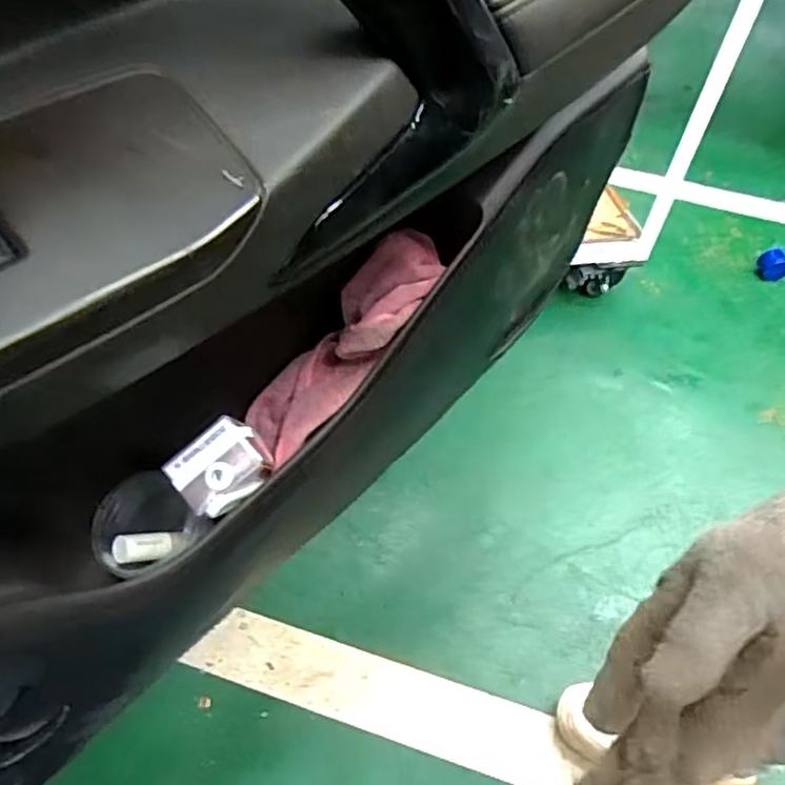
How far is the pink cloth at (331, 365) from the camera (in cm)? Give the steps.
Edges: (430, 238), (262, 450)
Real size ≈ 18.8 cm
Size in the image = sqrt((430 - 262)^2 + (450 - 238)^2) = 270 px
Focal length ≈ 640 px
Distance from the camera = focal length * real size / size in the image = 640 * 18.8 / 270 = 44.6 cm
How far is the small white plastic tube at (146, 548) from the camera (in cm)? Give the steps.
Edges: (110, 550), (173, 546)
Real size ≈ 4.0 cm
Size in the image = sqrt((173 - 110)^2 + (550 - 546)^2) = 63 px
Distance from the camera = focal length * real size / size in the image = 640 * 4.0 / 63 = 40.6 cm
